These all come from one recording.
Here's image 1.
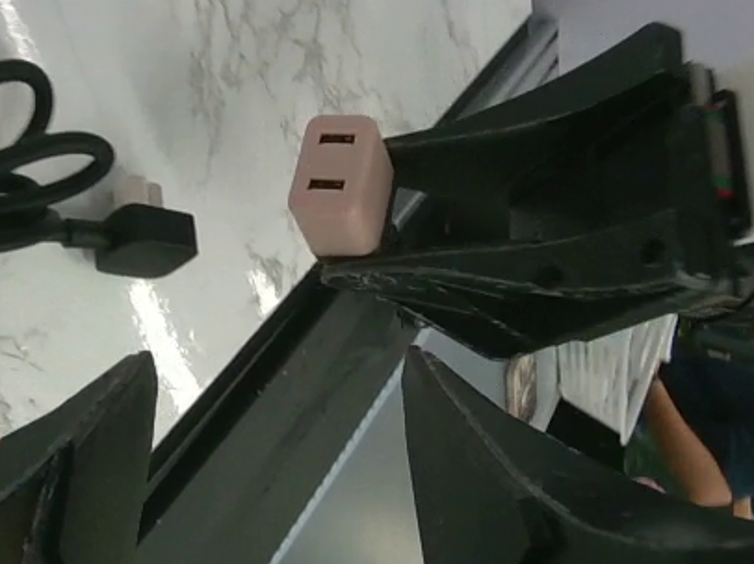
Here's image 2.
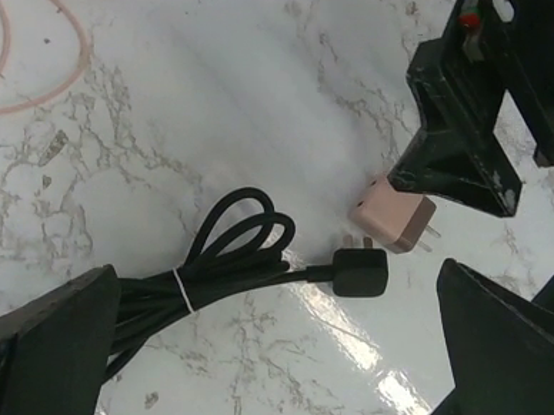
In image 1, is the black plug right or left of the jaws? left
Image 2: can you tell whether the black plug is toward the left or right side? right
